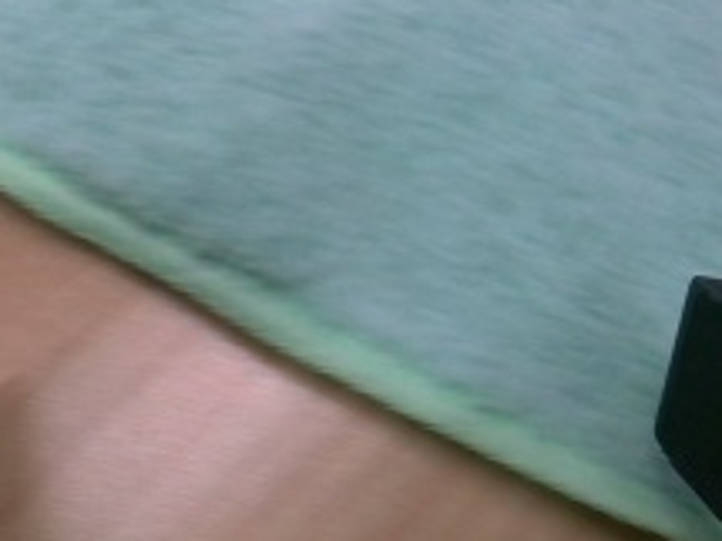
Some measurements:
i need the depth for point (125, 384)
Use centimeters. 10 centimeters
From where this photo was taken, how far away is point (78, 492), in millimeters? 96 millimeters
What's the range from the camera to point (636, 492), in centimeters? 11 centimeters
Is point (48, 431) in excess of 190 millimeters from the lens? no
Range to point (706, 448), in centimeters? 9 centimeters
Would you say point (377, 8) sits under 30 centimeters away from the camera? yes
